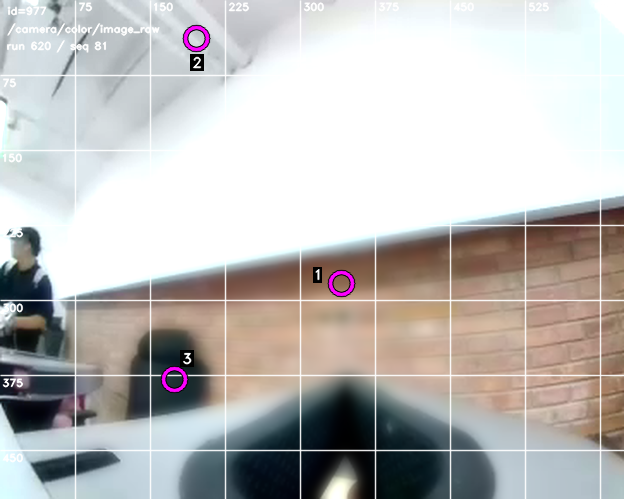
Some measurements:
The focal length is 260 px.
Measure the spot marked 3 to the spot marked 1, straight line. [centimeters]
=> Around 98.1 cm
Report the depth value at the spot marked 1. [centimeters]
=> Around 92.7 cm
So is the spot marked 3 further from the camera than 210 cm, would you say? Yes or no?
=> No
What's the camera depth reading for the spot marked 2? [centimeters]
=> Around 132.7 cm
